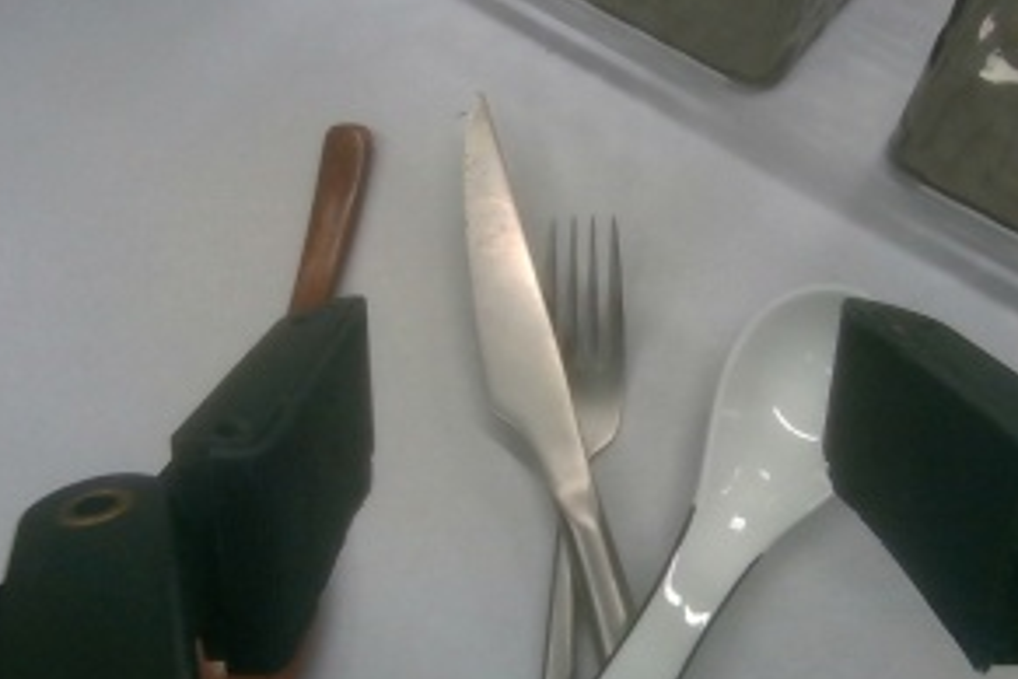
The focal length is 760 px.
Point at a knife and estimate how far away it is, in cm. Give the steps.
Location: (519, 355)
Opposite edges: (492, 392), (563, 372)
Size in the image = sqrt((563 - 492)^2 + (392 - 372)^2) = 74 px
Physical size: about 1.9 cm
Depth = focal length * physical size / size in the image = 760 * 1.9 / 74 = 19.5 cm
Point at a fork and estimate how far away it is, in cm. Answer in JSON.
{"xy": [585, 306], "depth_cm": 21.8}
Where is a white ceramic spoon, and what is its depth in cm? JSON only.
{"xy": [764, 481], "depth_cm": 18.0}
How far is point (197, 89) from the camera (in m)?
0.27
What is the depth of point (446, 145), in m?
0.25
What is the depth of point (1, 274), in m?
0.24
